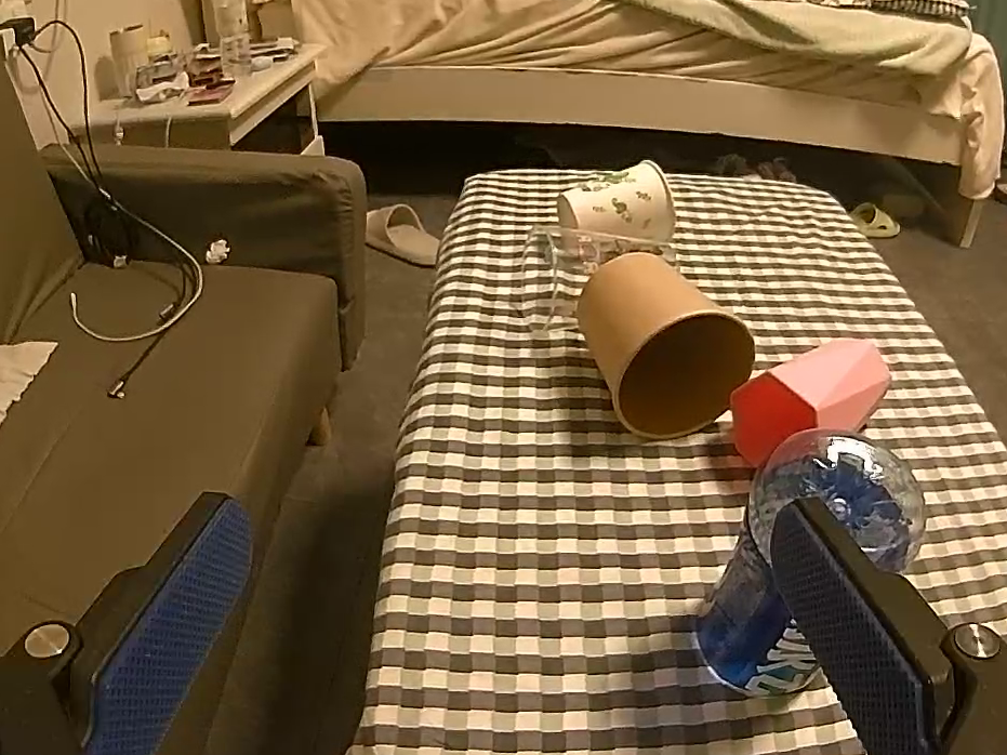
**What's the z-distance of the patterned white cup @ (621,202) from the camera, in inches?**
Around 20.3 in

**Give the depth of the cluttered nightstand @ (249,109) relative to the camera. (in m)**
Around 1.139 m

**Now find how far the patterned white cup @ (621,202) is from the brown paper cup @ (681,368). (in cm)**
Around 16.7 cm

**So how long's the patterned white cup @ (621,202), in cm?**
Around 8.4 cm

